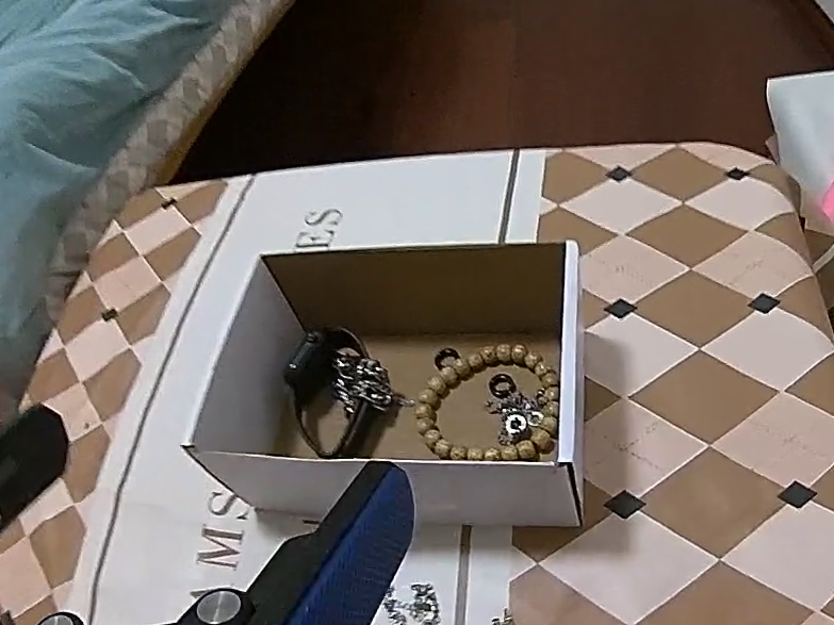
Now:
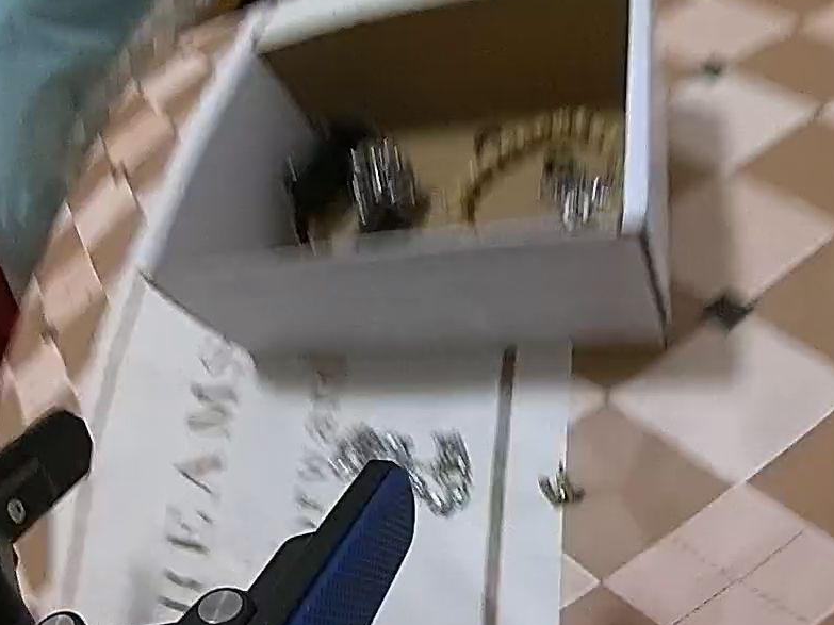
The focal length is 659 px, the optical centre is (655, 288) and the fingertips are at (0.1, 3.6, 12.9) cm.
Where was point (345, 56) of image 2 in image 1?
[332, 272]
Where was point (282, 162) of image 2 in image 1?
[283, 358]
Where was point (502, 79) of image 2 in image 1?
[459, 308]
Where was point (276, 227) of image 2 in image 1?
[278, 413]
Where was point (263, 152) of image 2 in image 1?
[265, 347]
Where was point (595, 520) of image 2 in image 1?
out of view
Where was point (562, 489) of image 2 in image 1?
out of view
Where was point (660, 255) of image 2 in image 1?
[578, 465]
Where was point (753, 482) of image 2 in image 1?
out of view
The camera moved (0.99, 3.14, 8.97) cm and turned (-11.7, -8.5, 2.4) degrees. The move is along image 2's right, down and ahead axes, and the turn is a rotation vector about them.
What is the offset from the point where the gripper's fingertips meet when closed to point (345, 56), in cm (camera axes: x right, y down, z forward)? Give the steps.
In image 1: (332, 272)
Lens distortion: too large to triangulate
Depth ~ 24.7 cm
Right of the camera ~ -13.3 cm
Down from the camera ~ -9.9 cm
Offset = (right, down, depth) - fingertips = (-13.3, -9.9, 24.7) - (0.1, 3.6, 12.9) = (-13.4, -13.5, 11.8) cm
Between the fingers? no
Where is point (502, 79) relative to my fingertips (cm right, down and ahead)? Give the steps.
In image 1: (459, 308)
Lens distortion: too large to triangulate
Depth ~ 26.4 cm
Right of the camera ~ -6.5 cm
Down from the camera ~ -8.9 cm
Offset = (right, down, depth) - fingertips = (-6.5, -8.9, 26.4) - (0.1, 3.6, 12.9) = (-6.6, -12.5, 13.5) cm
Between the fingers? no
